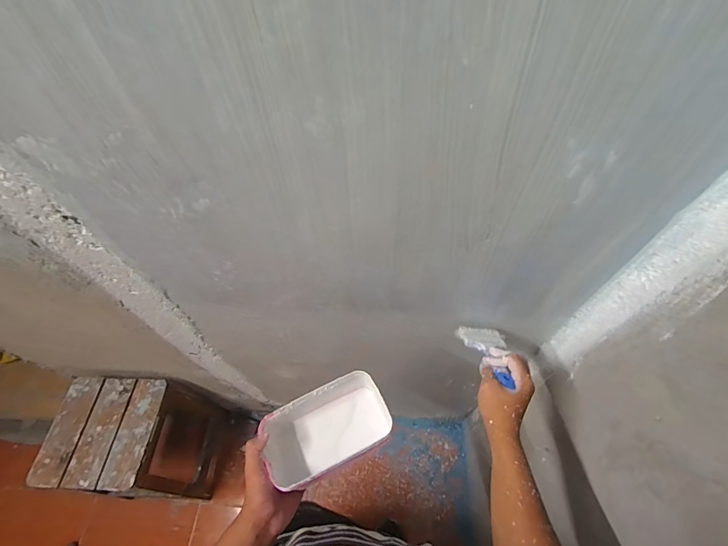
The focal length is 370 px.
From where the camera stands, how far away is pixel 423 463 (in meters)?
1.44

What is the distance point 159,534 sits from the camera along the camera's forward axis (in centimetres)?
130.4

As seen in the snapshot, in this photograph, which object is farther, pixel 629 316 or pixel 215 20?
pixel 629 316

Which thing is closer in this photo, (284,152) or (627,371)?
(284,152)

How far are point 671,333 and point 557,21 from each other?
0.39 metres

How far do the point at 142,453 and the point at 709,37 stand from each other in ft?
4.29

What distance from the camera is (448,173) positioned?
0.41 metres

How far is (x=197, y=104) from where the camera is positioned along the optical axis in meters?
0.36

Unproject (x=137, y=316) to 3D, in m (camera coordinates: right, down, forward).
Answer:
(-0.489, 0.093, 0.792)

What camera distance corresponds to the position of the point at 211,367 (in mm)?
1075

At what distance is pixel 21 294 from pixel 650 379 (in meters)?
1.10

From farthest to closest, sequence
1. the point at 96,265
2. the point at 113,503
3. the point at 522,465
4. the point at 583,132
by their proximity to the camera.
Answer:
the point at 113,503, the point at 96,265, the point at 522,465, the point at 583,132

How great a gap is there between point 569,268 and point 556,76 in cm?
31.9

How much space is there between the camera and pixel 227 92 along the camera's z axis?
0.34 m

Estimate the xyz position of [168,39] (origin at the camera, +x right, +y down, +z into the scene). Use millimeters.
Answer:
(-161, -193, 302)

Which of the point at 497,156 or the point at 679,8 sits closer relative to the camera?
the point at 679,8

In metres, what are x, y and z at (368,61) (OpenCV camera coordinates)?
(0.003, -0.176, 0.306)

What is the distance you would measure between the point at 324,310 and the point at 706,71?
23.96 inches

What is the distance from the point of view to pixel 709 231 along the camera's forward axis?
0.40 metres

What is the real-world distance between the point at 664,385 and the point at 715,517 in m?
0.14

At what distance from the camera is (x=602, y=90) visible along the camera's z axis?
1.033 feet

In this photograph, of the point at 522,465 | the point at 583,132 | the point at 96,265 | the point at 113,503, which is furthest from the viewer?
the point at 113,503

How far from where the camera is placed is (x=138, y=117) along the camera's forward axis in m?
0.37
